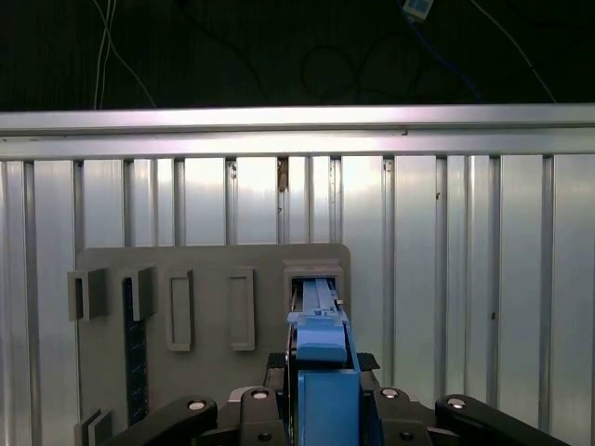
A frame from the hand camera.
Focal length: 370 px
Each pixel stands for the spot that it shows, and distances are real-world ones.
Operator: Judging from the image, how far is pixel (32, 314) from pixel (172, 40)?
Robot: 106.8cm
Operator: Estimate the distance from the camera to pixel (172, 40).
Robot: 112.5cm
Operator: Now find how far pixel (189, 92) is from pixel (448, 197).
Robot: 103.5cm
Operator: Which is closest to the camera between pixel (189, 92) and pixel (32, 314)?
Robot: Pixel (32, 314)
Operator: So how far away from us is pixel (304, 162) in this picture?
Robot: 28.2cm
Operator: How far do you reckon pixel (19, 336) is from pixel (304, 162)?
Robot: 26.5cm
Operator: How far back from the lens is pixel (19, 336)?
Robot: 29.0cm
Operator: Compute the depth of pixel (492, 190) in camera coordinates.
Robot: 28.0cm
